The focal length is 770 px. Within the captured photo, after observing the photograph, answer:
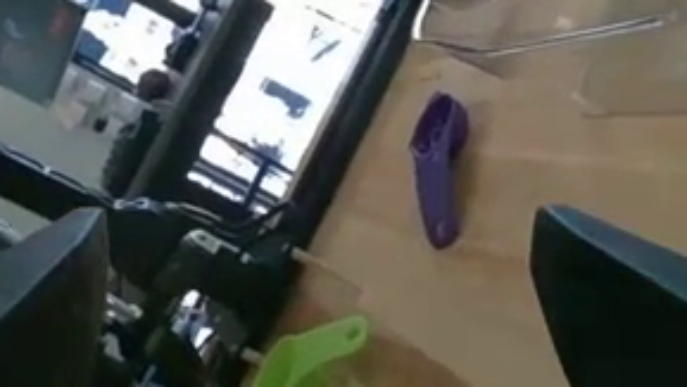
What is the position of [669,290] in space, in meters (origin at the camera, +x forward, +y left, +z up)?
(0.084, -0.033, -0.010)

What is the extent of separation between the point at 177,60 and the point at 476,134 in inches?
37.60

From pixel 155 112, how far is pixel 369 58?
513 mm

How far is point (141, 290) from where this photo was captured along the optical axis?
2.405 ft

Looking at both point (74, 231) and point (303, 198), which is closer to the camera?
point (74, 231)

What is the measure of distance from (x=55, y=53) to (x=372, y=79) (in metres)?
0.731

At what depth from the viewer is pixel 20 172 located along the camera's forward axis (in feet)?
2.247

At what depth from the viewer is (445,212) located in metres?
0.536

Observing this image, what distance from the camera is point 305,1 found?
327.6 centimetres

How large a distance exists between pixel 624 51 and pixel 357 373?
279 mm

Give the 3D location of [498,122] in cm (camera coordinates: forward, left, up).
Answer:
(54.9, -10.5, 5.1)

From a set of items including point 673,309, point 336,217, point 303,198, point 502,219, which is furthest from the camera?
point 303,198

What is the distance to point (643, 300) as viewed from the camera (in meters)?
0.087

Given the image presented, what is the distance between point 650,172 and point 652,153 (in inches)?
0.42

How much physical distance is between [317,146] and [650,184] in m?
0.496

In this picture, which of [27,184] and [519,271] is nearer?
[519,271]

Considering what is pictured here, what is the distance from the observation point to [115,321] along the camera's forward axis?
457 millimetres

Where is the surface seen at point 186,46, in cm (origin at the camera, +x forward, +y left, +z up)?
(138.3, 29.0, 27.1)

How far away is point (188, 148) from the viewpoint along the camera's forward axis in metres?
1.224

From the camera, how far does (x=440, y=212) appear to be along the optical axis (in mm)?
540

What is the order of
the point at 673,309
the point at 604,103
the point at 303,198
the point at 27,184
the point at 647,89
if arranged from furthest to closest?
the point at 303,198
the point at 27,184
the point at 604,103
the point at 647,89
the point at 673,309

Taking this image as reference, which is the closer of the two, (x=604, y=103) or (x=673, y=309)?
(x=673, y=309)

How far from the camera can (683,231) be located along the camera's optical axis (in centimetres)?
35.6
